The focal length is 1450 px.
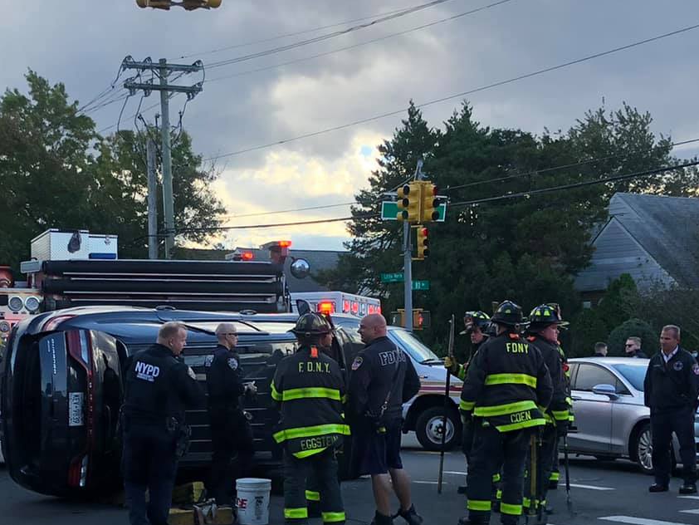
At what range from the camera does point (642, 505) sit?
1473cm

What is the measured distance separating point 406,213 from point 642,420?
15296 millimetres

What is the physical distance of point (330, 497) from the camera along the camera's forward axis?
12167 millimetres

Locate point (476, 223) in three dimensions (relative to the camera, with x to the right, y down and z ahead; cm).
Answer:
(496, -147, 5778)

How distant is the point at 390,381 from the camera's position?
12.7m

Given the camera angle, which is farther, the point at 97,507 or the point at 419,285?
the point at 419,285

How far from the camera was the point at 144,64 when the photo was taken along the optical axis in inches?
1964

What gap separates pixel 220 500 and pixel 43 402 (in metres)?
2.00

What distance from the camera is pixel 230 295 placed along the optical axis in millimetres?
19544

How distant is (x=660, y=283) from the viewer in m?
50.3

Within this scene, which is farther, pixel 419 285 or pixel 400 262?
pixel 400 262

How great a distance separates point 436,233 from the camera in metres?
58.2

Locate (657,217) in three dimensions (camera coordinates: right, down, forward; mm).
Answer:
(13102, -1861, 63502)

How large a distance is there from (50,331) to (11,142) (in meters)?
47.0

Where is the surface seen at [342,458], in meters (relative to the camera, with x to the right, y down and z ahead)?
(-0.07, 1.95, 14.32)

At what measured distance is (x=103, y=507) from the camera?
14.3 m

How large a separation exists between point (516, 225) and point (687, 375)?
41.6 meters

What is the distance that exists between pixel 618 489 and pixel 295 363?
559 centimetres

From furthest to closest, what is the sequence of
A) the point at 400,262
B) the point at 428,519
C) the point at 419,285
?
the point at 400,262 → the point at 419,285 → the point at 428,519

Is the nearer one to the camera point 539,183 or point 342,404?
point 342,404

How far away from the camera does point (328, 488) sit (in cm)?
1216

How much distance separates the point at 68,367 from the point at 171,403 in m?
2.81

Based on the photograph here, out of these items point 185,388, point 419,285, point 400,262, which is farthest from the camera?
point 400,262
